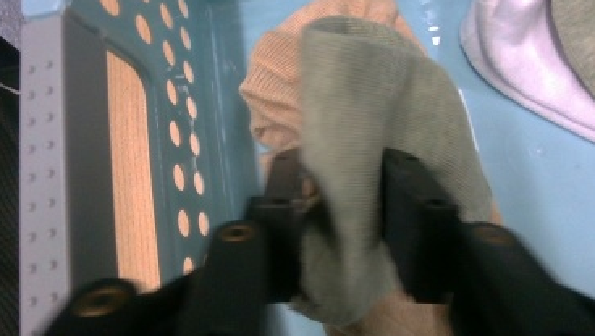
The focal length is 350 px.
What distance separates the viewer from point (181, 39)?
0.137m

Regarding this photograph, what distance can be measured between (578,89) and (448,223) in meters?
0.115

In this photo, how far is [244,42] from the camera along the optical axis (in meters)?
0.162

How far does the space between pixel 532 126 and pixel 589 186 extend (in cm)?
3.2

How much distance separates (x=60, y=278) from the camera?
68 mm

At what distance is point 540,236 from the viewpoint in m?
0.136

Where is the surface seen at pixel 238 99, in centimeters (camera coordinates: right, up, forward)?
(-2.6, 3.1, 15.7)

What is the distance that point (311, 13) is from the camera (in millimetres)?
144

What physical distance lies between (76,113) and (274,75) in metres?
0.069

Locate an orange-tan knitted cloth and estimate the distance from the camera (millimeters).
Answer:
[278,91], 128 millimeters

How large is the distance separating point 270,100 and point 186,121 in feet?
0.105

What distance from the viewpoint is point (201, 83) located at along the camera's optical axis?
148mm

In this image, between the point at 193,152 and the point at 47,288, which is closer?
the point at 47,288

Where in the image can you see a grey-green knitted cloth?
(371, 115)

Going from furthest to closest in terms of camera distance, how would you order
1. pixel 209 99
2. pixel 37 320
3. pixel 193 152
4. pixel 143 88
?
1. pixel 209 99
2. pixel 193 152
3. pixel 143 88
4. pixel 37 320

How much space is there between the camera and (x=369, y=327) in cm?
12.1

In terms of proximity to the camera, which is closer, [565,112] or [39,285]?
[39,285]

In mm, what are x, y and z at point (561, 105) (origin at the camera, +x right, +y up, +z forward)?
(108, 25, 139)

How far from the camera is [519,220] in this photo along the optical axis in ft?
0.453
